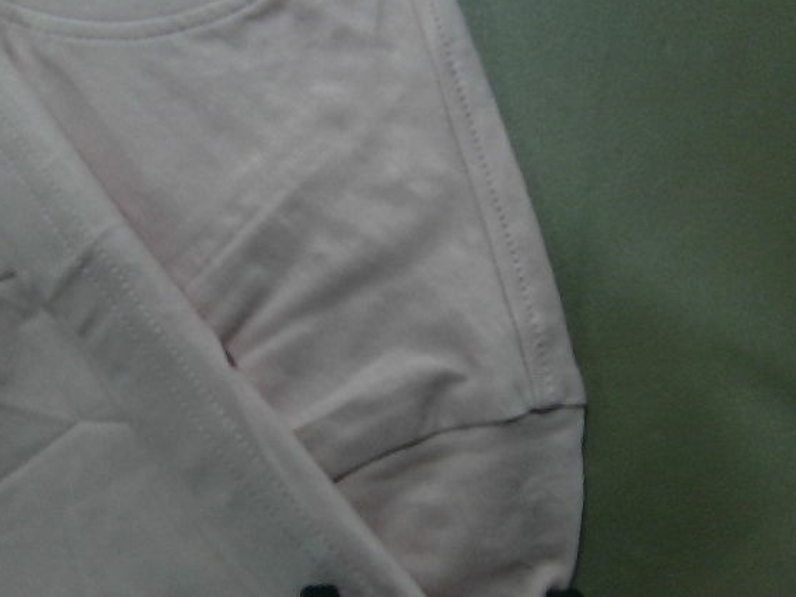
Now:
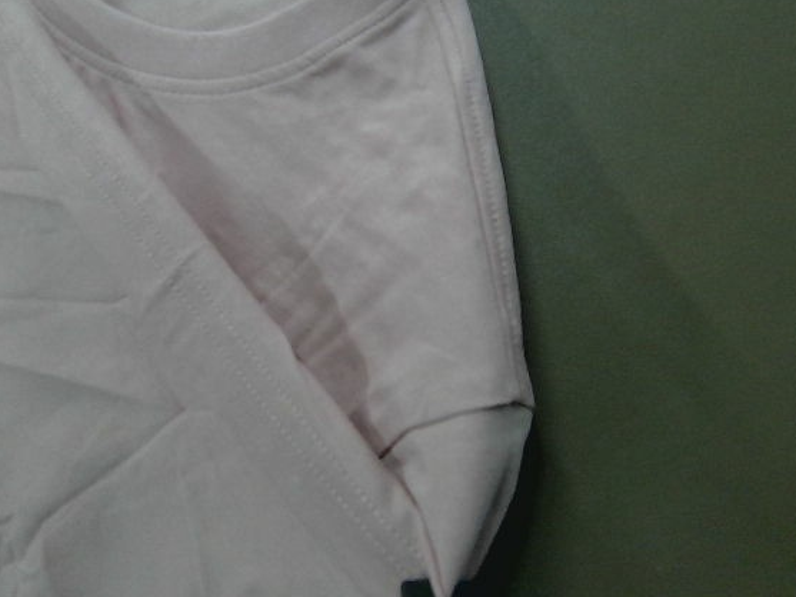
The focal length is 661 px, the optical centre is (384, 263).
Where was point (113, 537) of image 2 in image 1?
out of view
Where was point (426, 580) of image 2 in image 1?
out of view
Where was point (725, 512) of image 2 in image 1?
out of view
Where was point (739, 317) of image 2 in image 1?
out of view
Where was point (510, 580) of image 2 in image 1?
out of view
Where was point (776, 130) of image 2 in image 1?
out of view
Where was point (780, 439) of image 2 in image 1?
out of view
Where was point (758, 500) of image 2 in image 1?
out of view
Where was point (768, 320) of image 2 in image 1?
out of view
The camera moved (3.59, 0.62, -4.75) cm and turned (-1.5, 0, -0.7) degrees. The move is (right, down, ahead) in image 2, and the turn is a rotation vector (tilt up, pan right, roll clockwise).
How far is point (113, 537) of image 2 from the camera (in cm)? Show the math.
Match in image 1: out of view, so can't triangulate
Depth by eye: about 20.5 cm
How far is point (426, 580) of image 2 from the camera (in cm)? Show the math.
Match in image 1: out of view, so can't triangulate
Depth by eye: about 17.4 cm
